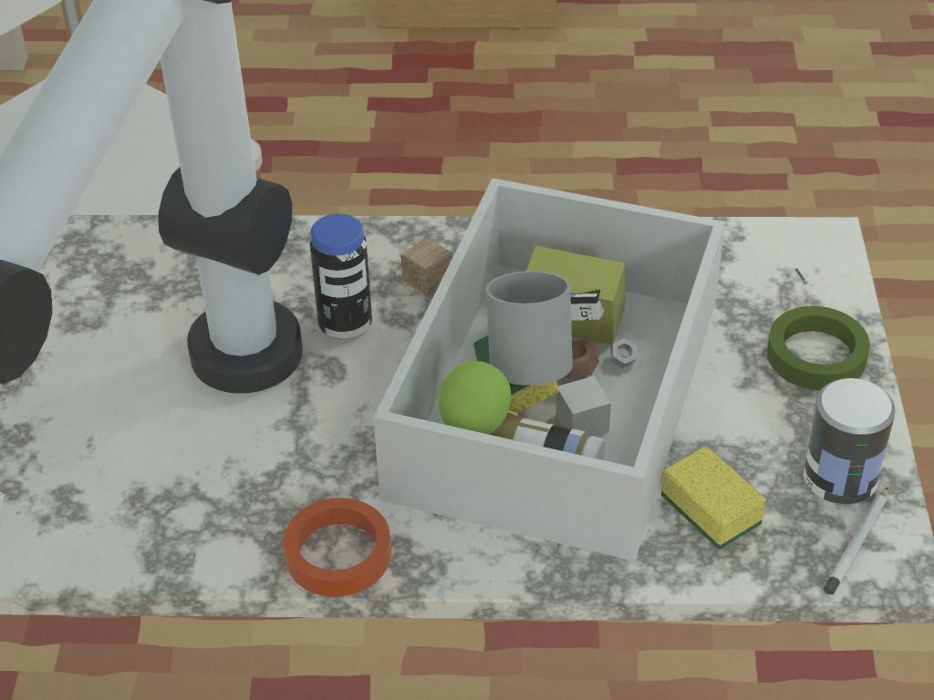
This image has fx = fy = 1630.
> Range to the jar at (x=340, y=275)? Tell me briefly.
5.6 ft or so.
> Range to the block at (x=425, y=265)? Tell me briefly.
5.9 ft or so.
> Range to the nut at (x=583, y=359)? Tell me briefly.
5.6 ft or so.
